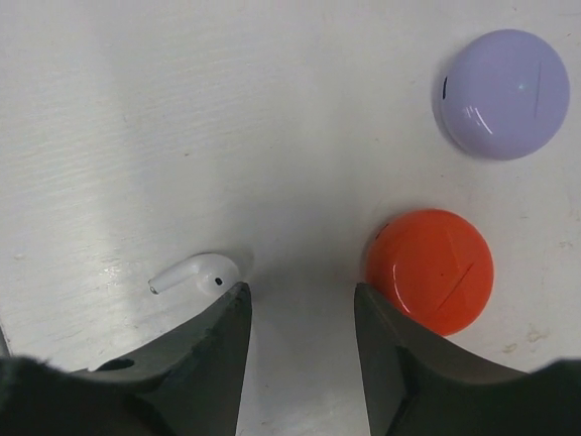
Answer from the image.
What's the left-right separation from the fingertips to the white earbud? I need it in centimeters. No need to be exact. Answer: Measured sideways from the fingers, the position of the white earbud is 3 centimetres left.
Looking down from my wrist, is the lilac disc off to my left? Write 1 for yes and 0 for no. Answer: 0
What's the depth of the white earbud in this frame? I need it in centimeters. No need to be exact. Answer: The camera is separated from the white earbud by 15 centimetres.
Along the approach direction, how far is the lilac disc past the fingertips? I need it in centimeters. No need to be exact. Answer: Along where the gripper points, the separation between its tips and the lilac disc is 6 centimetres.
